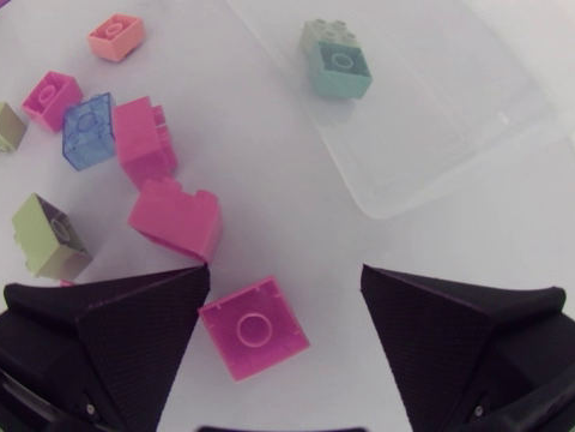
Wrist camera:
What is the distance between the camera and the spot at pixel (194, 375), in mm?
About 102mm
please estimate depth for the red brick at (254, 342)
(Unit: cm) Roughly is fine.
About 9cm
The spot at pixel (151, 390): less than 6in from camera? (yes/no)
Yes
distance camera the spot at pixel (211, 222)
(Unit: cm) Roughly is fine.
About 9cm
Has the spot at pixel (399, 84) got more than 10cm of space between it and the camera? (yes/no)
Yes
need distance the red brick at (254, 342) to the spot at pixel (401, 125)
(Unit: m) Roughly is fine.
About 0.16m
